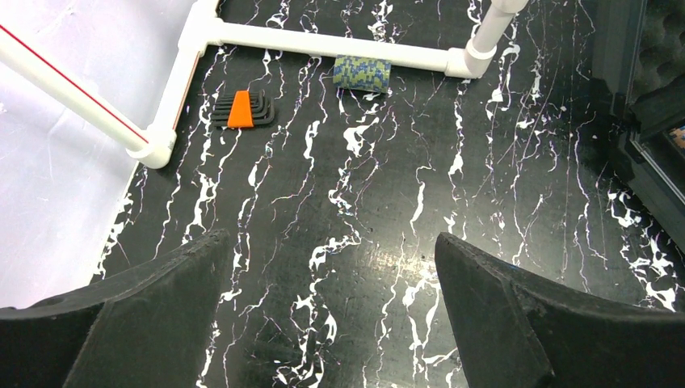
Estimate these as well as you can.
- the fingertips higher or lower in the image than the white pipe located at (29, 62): lower
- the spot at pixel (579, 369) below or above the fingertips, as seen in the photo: below
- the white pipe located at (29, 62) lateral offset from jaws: 21 cm to the left
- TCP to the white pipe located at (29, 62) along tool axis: 14 cm
